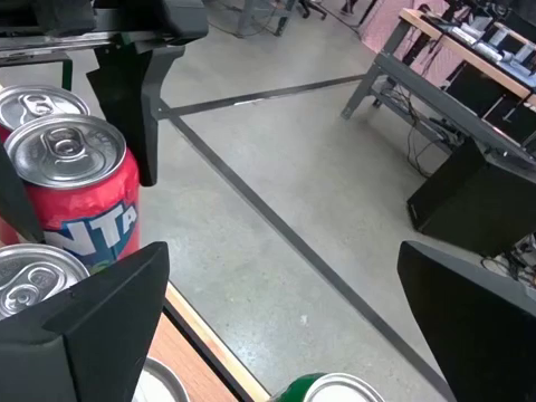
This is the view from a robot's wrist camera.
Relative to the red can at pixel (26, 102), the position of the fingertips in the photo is lower.
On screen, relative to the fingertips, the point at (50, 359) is lower.
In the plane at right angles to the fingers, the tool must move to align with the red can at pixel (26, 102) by 6.1 in to the left and 1.3 in up.
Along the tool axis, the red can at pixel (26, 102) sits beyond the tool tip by 5.3 in.
